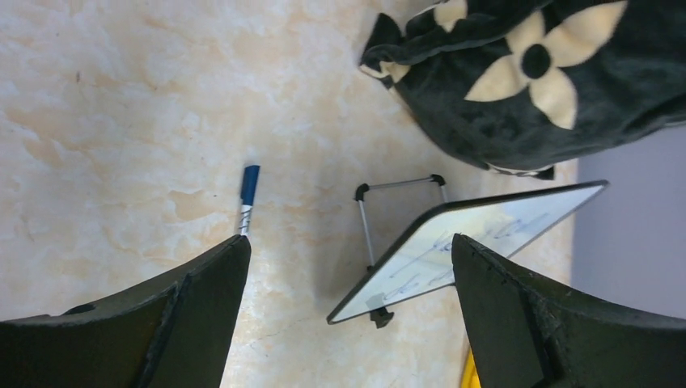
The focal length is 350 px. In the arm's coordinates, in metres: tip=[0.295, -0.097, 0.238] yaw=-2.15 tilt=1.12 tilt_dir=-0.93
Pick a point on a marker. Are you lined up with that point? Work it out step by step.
Marker: at (251, 173)
Spot straight below the gripper: (210, 240)
Error right in the picture ≈ 0.034 m
Error up in the picture ≈ 0.067 m
Picture right, in the arm's axes = (cos(yaw), sin(yaw)) = (cos(-2.15), sin(-2.15)) = (-0.547, -0.837)
Picture up, in the arm's axes = (-sin(yaw), cos(yaw)) = (0.837, -0.547)
Move = error right · picture right + error up · picture up = 0.034 · (-0.547, -0.837) + 0.067 · (0.837, -0.547) = (0.037, -0.065) m
Target = tip + move = (0.295, -0.097) + (0.037, -0.065) = (0.332, -0.162) m
Distance to move = √(0.037² + (-0.065)²) = 0.075 m
Lined up (within 0.02 m)? 0.075 ≥ 0.02, so no
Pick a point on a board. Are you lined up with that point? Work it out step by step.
Board: at (503, 220)
Spot straight below the gripper: (210, 240)
Error right in the picture ≈ 0.217 m
Error up in the picture ≈ 0.020 m
Picture right, in the arm's axes = (cos(yaw), sin(yaw)) = (cos(-2.15), sin(-2.15)) = (-0.547, -0.837)
Picture up, in the arm's axes = (-sin(yaw), cos(yaw)) = (0.837, -0.547)
Move = error right · picture right + error up · picture up = 0.217 · (-0.547, -0.837) + 0.020 · (0.837, -0.547) = (-0.102, -0.193) m
Target = tip + move = (0.295, -0.097) + (-0.102, -0.193) = (0.193, -0.290) m
Distance to move = √((-0.102)² + (-0.193)²) = 0.218 m
Lined up (within 0.02 m)? 0.218 ≥ 0.02, so no
